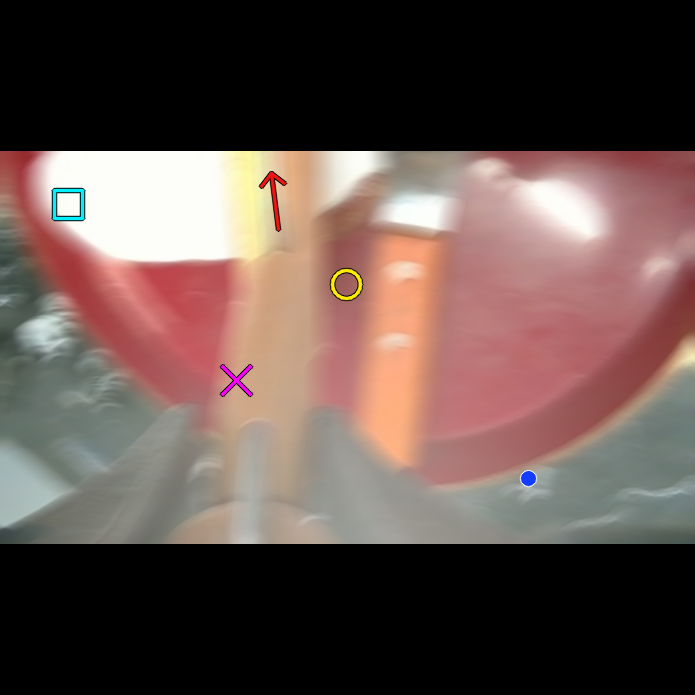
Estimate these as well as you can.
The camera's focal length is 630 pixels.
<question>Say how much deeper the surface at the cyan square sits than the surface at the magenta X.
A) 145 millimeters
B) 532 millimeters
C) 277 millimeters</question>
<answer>A</answer>
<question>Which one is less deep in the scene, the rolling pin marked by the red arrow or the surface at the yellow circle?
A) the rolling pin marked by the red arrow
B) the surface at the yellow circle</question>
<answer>A</answer>
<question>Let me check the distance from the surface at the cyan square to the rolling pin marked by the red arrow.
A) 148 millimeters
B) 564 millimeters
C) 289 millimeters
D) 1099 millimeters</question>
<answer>A</answer>
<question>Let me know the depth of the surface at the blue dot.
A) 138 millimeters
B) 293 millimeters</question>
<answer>B</answer>
